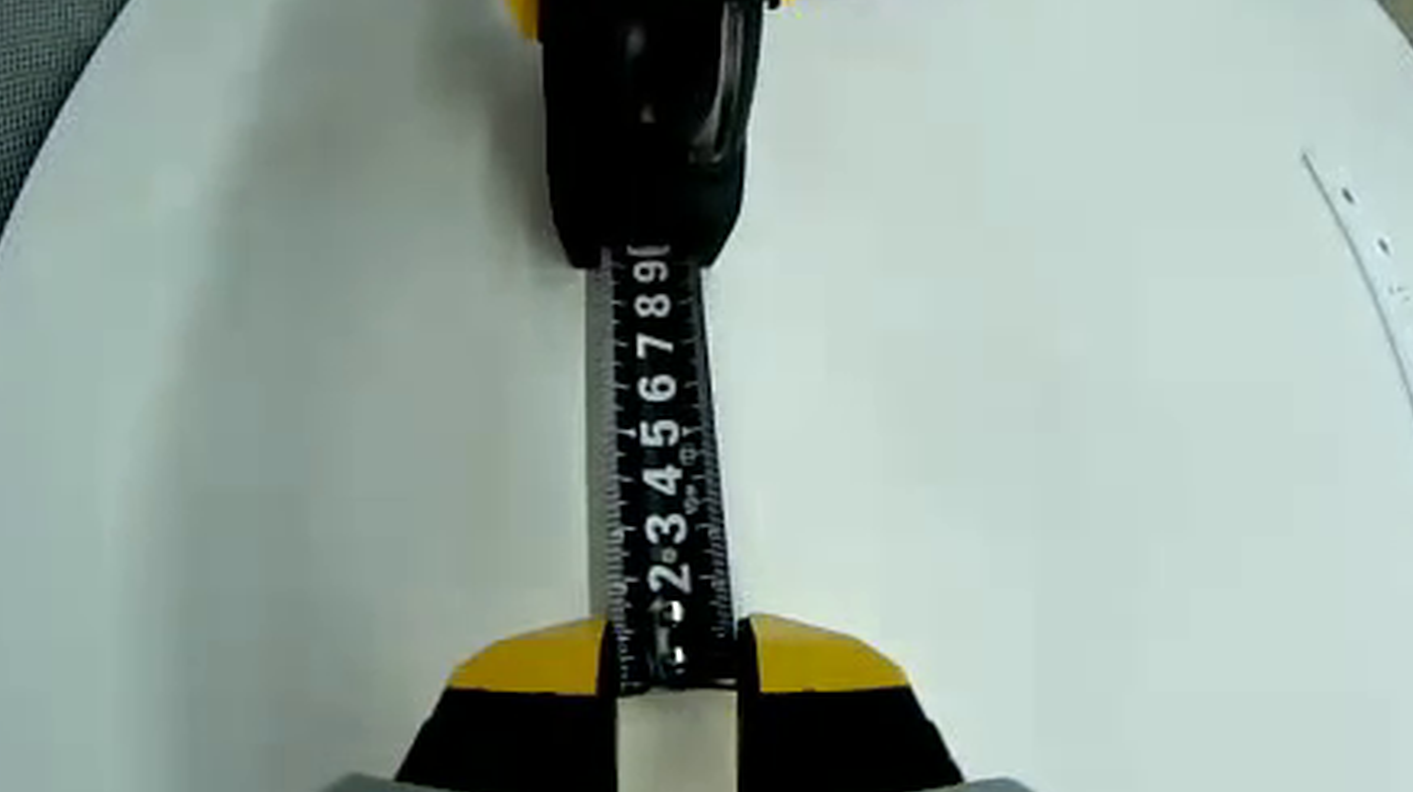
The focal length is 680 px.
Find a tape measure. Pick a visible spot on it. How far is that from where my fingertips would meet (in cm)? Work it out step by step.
Where the fingertips would meet: at (709, 612), depth ≈ 12.5 cm
Tape measure: at (661, 538), depth ≈ 12.1 cm
Ahead = object depth - fingertip depth = 12.1 - 12.5 = -0.4 cm
Right of the fingertips ≈ -0.9 cm
Down from the fingertips ≈ -1.8 cm
Distance = sqrt(ahead^2 + right^2 + down^2) = sqrt((-0.4)^2 + (-0.9)^2 + (-1.8)^2) = 2.1 cm
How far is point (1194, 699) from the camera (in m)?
0.120
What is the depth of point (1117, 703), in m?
0.121
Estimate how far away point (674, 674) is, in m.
0.107
